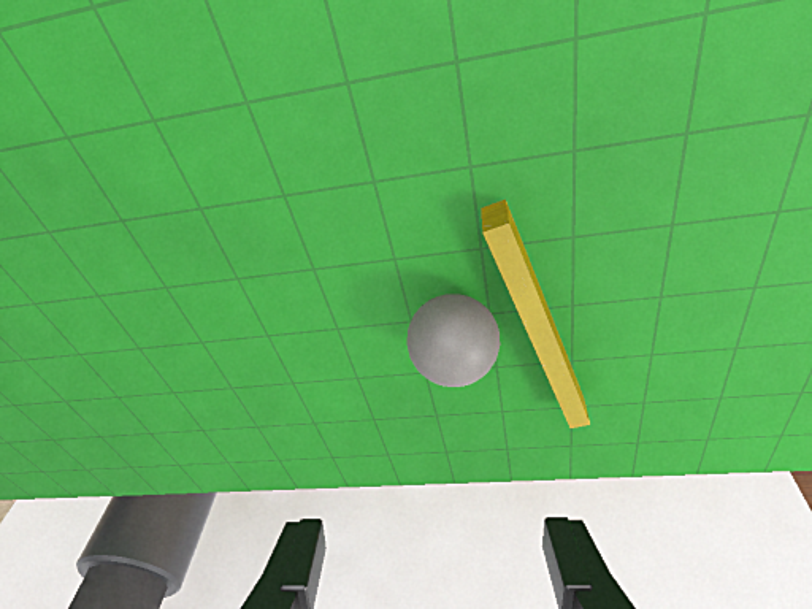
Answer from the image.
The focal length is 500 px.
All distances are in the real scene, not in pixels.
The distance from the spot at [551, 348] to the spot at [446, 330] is 0.05 m.
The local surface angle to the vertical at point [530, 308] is 90°.
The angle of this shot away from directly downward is 41°.
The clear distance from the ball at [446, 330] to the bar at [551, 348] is 0.01 m.
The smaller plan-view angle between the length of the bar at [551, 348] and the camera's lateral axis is 64°.
